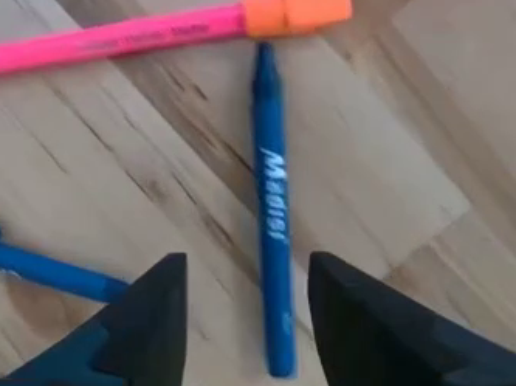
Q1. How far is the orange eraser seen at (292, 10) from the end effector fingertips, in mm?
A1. about 64 millimetres

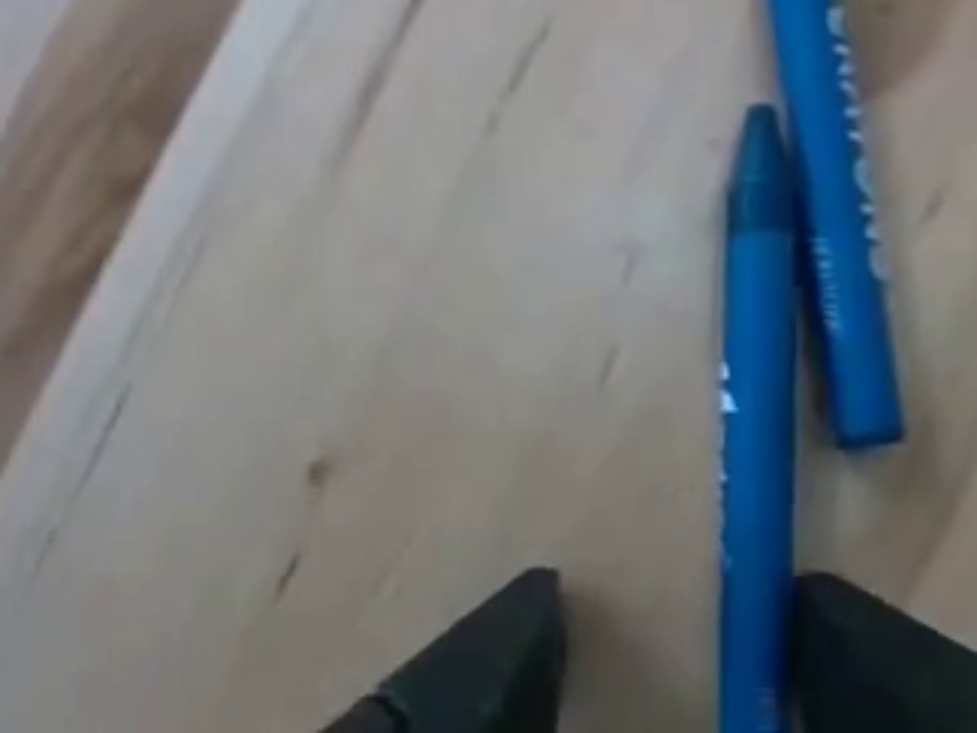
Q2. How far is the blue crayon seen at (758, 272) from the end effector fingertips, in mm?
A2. about 39 millimetres

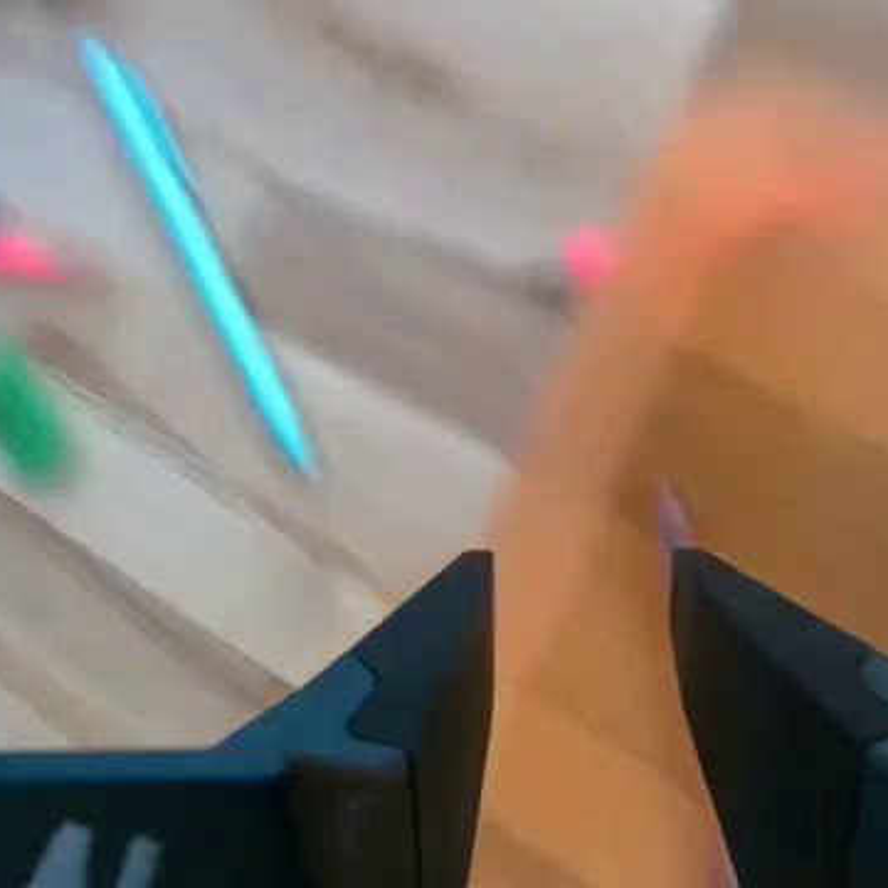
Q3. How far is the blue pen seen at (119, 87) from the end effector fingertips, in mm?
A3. about 226 millimetres

